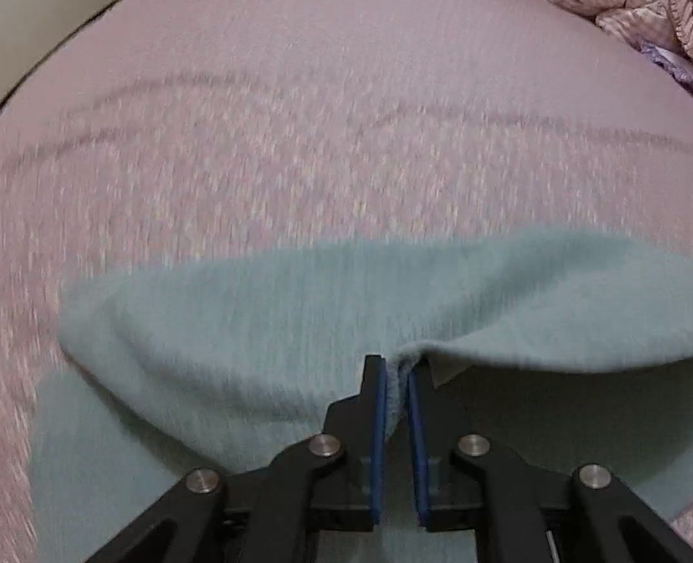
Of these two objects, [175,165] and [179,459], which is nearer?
[179,459]

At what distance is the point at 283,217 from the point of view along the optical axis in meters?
0.265

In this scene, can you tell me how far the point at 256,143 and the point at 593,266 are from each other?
10.47 inches

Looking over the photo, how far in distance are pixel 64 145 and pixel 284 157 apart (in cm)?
23.2

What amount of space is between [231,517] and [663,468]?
0.824 feet

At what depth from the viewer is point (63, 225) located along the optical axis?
0.803 ft

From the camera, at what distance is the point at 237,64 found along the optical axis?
39.0 centimetres

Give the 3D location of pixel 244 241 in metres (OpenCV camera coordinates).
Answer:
(-0.066, -0.026, 0.250)

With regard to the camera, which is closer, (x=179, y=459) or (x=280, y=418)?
(x=280, y=418)

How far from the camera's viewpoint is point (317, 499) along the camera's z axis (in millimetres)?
67

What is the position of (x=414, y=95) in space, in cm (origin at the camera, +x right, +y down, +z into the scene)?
(6.8, -19.5, 37.9)

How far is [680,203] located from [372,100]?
1.262ft

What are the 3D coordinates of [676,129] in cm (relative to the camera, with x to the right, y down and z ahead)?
(57.8, -26.9, 47.7)

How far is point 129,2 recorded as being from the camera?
0.559 metres

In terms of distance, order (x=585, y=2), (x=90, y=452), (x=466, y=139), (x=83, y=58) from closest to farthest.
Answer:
(x=90, y=452) < (x=466, y=139) < (x=83, y=58) < (x=585, y=2)

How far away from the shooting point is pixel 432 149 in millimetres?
326

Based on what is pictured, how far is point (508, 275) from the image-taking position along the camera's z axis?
0.477 ft

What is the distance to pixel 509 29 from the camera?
23.61 inches

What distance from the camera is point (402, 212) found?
0.278m

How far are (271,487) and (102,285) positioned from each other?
0.682 feet

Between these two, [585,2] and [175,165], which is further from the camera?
[585,2]

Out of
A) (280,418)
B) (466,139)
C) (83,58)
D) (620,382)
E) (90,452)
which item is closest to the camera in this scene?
(280,418)

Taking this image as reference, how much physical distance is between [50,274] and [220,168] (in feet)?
0.506
